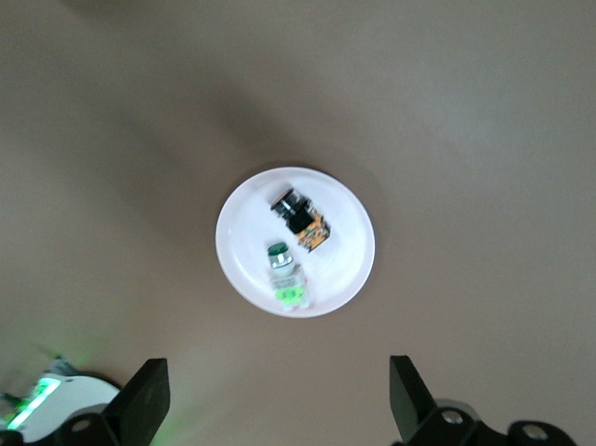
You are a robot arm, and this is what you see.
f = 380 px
> How far is the spot at pixel x=285, y=112 from me, looking through this camera, in inches? Answer in JSON.
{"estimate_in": 15.6}
> If I'm looking through this camera, how far away is the spot at pixel x=469, y=321, in inches? Answer in JSON.
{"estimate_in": 17.3}
> Tell me how far into the scene the spot at pixel x=334, y=341 sits, measured from the camera. Give it in inches. Answer in JSON.
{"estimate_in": 18.8}
> I'd like the distance from the camera to the spot at pixel x=264, y=429. Give it in inches. Answer in JSON.
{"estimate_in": 21.4}
